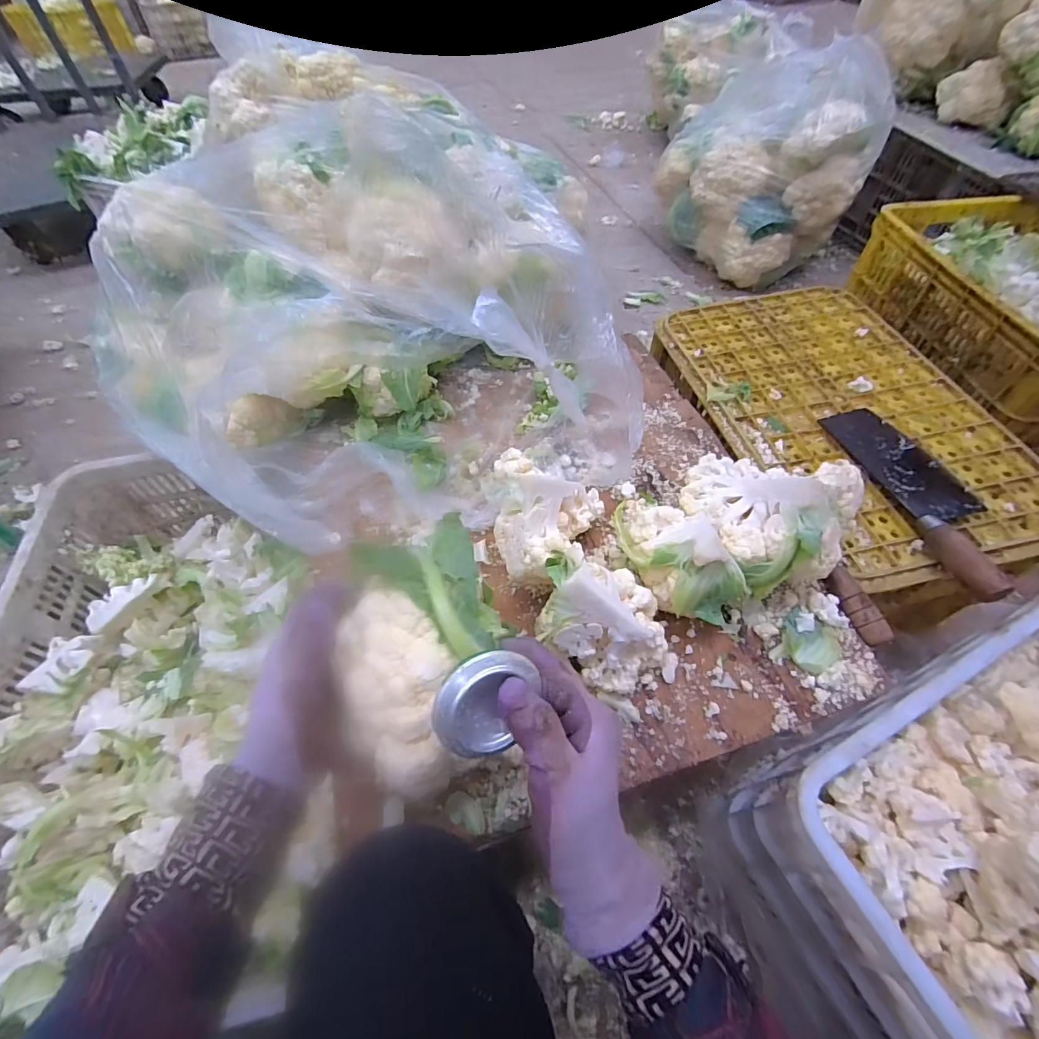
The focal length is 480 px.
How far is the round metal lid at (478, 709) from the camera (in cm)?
27.0
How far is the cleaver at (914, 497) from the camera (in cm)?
52.5
